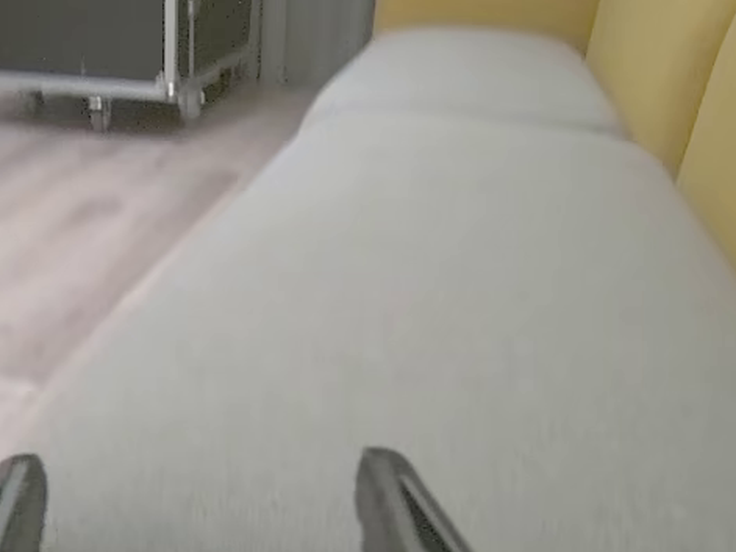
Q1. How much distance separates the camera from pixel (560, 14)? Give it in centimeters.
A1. 242.9 centimeters

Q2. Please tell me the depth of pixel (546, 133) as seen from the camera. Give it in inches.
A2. 50.4 inches

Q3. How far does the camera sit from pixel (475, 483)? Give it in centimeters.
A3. 45.0 centimeters

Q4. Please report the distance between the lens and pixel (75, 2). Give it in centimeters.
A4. 229.1 centimeters

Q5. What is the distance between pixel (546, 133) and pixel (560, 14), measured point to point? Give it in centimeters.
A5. 127.6 centimeters

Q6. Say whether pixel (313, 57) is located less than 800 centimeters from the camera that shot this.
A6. yes

